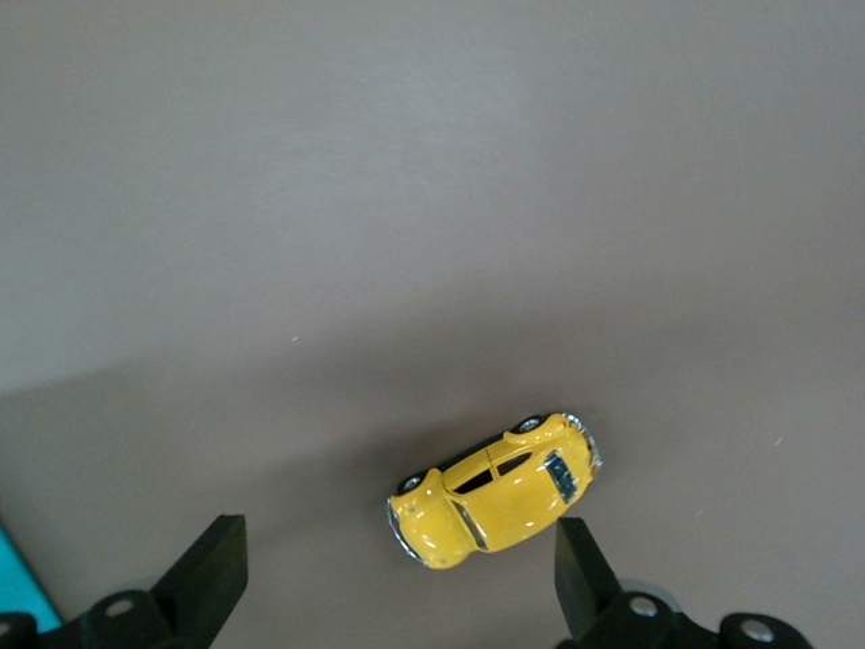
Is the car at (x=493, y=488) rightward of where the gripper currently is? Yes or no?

yes

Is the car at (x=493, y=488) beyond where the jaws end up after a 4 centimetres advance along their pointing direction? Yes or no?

yes

